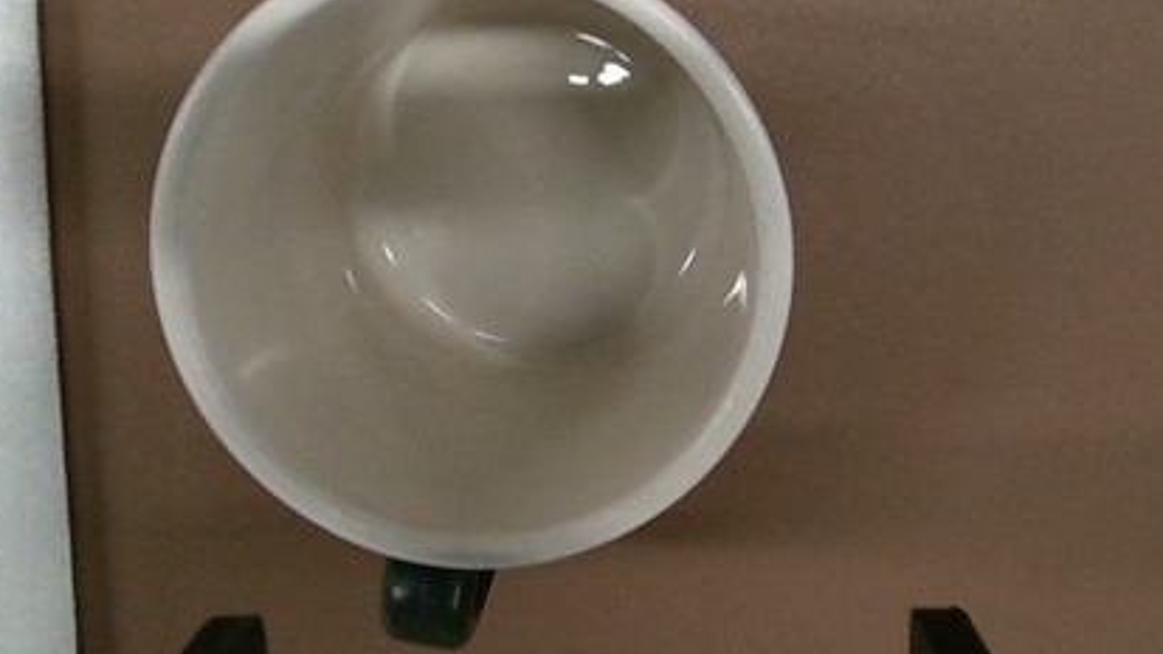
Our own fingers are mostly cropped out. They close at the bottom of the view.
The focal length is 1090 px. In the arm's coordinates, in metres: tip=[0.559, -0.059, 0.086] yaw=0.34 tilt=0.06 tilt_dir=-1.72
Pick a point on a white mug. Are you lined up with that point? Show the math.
White mug: at (471, 249)
Going straight down, the gripper lands at: (622, 422)
Gap right in the picture ≈ -0.033 m
Gap up in the picture ≈ 0.041 m
Picture right, in the arm's axes = (cos(yaw), sin(yaw)) = (cos(0.34), sin(0.34)) = (0.943, 0.333)
Picture up, in the arm's axes = (-sin(yaw), cos(yaw)) = (-0.333, 0.943)
Move = gap right × picture right + gap up × picture up = -0.033 × (0.943, 0.333) + 0.041 × (-0.333, 0.943) = (-0.045, 0.028) m
Target = tip + move = (0.559, -0.059) + (-0.045, 0.028) = (0.514, -0.031) m
Distance to move = √((-0.045)² + 0.028²) = 0.053 m
Lined up (within 0.02 m)? 0.053 ≥ 0.02, so no
